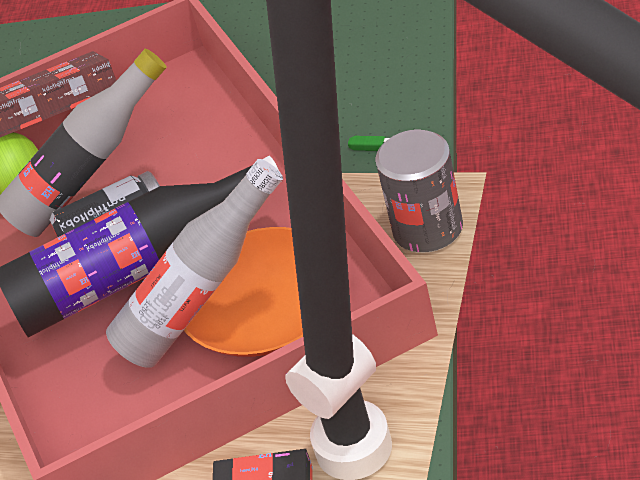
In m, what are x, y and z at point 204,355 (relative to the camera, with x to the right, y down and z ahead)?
(-0.115, 0.115, 1.478)

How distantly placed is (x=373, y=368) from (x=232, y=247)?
7.77 inches

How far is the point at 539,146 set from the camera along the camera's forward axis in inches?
106.13

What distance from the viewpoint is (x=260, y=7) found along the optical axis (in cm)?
188.8

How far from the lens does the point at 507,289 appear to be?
2.465 meters

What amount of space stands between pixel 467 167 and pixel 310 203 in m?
1.651

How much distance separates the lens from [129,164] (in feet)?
5.621

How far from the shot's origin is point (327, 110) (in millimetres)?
1001

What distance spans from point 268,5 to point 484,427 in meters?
1.438

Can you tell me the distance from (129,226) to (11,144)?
259 millimetres

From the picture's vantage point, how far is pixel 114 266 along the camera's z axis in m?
1.465

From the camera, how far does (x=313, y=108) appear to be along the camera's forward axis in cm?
99.2

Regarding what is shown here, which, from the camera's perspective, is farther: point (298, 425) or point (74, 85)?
point (74, 85)

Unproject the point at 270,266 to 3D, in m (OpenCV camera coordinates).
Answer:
(-0.051, 0.027, 1.533)

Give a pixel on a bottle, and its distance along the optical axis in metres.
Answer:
[76, 149], 1.544 metres

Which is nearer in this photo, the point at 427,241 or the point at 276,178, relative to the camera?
the point at 276,178

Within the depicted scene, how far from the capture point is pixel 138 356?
56.16 inches

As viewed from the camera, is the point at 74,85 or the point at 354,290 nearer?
the point at 354,290
